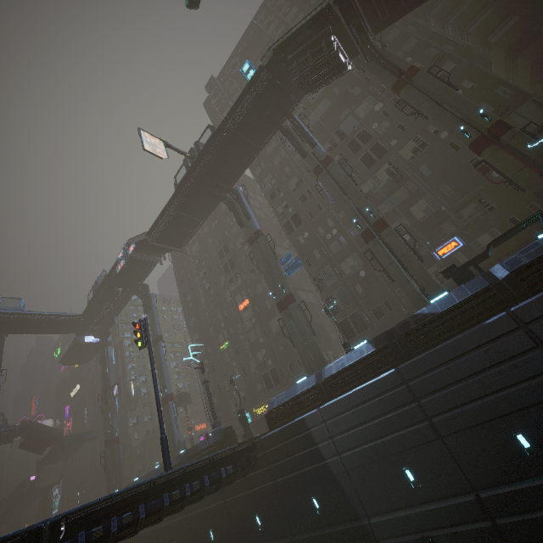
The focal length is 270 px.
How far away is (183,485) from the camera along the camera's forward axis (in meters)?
16.1

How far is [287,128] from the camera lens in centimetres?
3080

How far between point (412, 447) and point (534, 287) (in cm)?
983

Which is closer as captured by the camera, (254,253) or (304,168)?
(254,253)

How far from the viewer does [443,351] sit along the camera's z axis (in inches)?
548

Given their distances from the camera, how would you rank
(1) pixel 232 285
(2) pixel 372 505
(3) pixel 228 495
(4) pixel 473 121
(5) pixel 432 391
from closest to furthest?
(5) pixel 432 391 → (2) pixel 372 505 → (4) pixel 473 121 → (3) pixel 228 495 → (1) pixel 232 285

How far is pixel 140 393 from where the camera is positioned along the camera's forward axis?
62.2 meters

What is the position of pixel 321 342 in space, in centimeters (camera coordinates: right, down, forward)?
(650, 912, 3497)

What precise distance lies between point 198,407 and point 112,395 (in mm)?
30051

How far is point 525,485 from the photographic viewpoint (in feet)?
37.1

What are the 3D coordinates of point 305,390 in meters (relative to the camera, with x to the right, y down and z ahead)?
(2.46, 8.55, 19.47)

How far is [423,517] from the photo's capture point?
1330 centimetres

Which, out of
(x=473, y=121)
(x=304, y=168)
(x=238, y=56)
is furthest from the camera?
(x=238, y=56)

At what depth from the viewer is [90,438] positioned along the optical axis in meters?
53.5

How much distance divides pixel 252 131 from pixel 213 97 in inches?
1321

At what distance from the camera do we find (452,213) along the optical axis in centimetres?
2392

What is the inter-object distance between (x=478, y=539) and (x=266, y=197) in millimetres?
36546

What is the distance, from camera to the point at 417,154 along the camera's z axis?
27688 mm

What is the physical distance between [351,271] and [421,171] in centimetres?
1197

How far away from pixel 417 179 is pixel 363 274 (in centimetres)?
1079

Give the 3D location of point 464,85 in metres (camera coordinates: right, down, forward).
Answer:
(17.37, -16.76, 24.44)

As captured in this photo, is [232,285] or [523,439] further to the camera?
[232,285]
